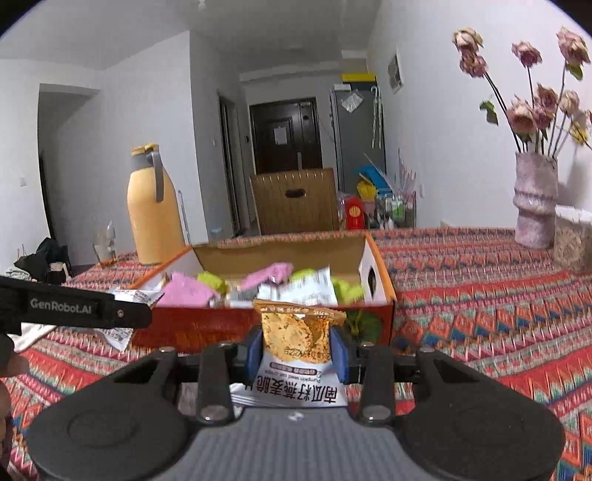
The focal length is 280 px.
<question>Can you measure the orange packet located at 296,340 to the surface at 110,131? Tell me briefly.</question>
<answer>Looks like 362 cm.</answer>
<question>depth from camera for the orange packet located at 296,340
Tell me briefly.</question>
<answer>The camera is 13 cm from the orange packet located at 296,340.</answer>
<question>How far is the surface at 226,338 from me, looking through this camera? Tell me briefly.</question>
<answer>The surface at 226,338 sits about 28 cm away.</answer>
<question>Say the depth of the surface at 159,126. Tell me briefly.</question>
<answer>243 cm or so.</answer>
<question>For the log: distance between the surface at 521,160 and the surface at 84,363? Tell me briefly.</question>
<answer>93 cm</answer>
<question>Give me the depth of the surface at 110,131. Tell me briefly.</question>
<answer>Maybe 245 cm.</answer>
